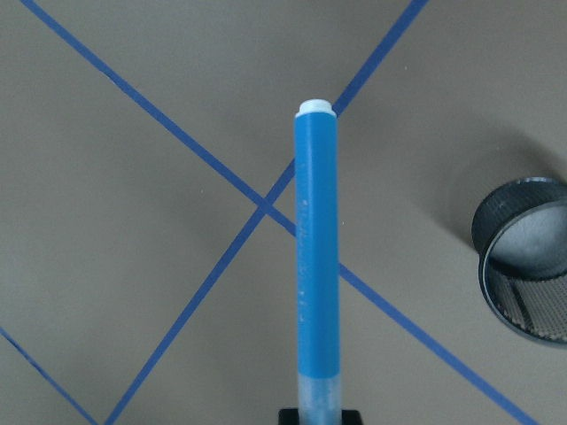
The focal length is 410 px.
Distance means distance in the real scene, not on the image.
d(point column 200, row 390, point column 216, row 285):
13.5 cm
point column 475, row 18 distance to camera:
29.6 cm
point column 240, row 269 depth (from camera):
40.9 cm
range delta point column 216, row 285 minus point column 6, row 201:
-7.7 cm
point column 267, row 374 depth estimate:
42.7 cm
